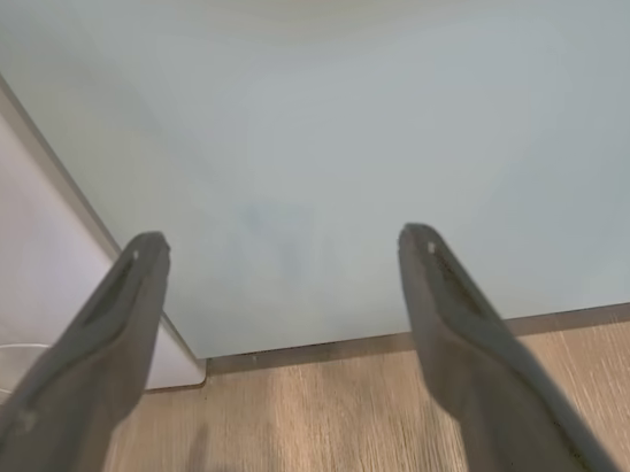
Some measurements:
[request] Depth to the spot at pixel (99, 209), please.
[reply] Roughly 27 cm.
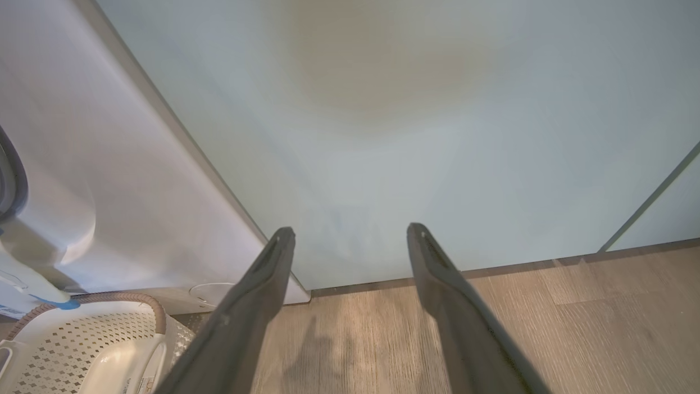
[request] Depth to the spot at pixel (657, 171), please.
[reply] Roughly 24 cm.
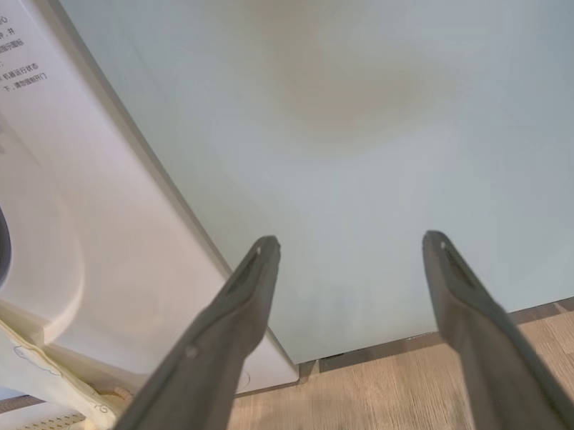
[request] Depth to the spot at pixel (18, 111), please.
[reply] Roughly 25 cm.
